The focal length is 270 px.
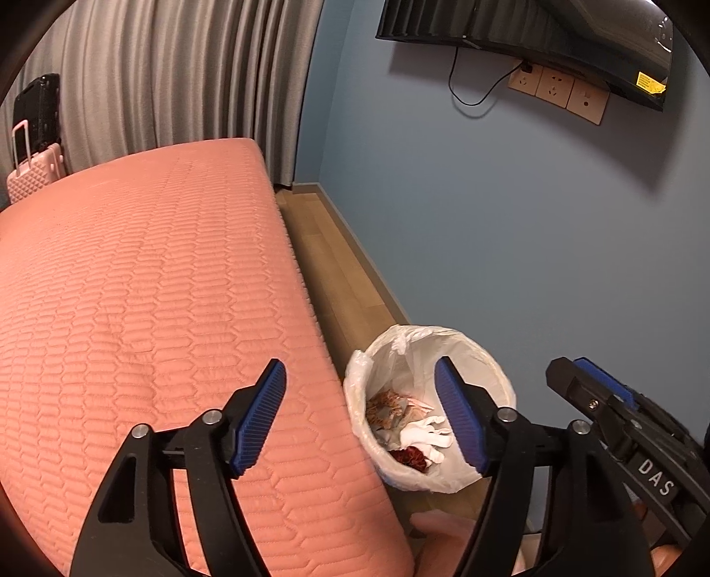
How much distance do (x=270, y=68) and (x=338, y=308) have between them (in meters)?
1.28

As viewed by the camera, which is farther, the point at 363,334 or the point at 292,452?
the point at 363,334

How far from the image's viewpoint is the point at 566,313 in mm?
441

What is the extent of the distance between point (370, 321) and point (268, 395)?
93.6 cm

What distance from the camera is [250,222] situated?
51.0 centimetres

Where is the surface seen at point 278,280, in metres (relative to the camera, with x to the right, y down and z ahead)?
(-0.128, -0.014, 0.417)

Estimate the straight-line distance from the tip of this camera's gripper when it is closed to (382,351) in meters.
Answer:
0.23

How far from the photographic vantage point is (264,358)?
12.35 inches

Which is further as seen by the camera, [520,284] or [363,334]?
[363,334]

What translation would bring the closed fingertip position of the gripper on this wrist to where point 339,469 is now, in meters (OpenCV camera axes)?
(-0.021, 0.154, 0.111)

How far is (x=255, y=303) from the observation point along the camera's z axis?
1.214ft

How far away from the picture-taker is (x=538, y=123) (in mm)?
396

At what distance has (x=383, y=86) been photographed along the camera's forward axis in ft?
2.74

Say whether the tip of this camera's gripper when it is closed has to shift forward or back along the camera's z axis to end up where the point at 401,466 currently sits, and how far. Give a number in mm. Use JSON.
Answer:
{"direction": "forward", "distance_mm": 100}

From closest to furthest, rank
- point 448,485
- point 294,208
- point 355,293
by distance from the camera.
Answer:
point 448,485, point 355,293, point 294,208

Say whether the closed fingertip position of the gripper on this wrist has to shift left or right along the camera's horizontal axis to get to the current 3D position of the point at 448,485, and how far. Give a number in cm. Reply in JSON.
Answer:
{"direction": "right", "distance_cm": 9.4}

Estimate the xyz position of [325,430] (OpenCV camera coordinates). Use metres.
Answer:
(-0.038, 0.155, 0.270)

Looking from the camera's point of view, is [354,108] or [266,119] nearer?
[354,108]

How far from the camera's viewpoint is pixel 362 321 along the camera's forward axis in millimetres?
1009

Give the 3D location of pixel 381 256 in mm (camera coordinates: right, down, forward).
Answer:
(89, -132, 1088)

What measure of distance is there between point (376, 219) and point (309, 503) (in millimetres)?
1012

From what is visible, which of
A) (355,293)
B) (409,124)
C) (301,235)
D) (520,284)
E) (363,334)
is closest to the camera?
(520,284)

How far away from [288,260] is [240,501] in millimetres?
379

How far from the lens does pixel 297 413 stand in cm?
27.6

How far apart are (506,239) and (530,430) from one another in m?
0.60

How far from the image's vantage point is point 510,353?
59.1 cm

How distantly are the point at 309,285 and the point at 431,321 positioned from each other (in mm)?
505
